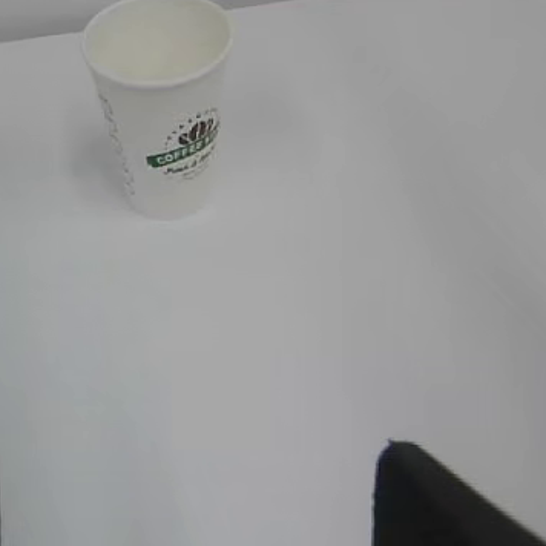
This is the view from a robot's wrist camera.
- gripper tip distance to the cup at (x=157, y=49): 40.4 cm
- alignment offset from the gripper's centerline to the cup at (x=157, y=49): 1.4 cm left and 5.0 cm up
